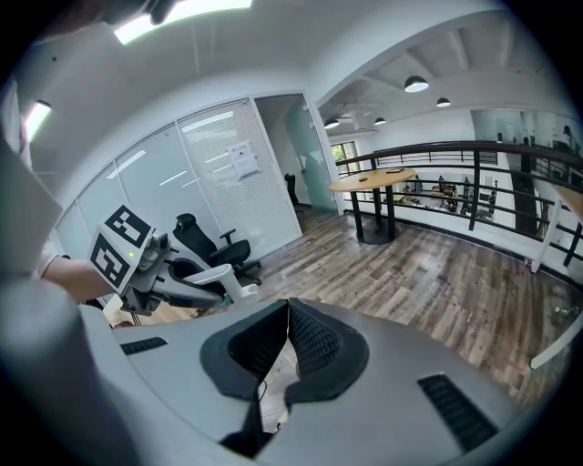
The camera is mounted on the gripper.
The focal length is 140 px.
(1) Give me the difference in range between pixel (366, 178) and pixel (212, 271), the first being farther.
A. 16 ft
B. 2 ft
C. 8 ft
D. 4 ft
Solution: D.
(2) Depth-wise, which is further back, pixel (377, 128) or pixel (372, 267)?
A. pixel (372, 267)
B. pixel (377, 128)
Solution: B.
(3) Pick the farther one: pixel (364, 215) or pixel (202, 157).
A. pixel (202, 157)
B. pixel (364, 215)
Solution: B.
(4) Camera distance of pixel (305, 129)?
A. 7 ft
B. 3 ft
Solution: A.
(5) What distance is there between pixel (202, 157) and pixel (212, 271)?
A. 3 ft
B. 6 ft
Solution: B.
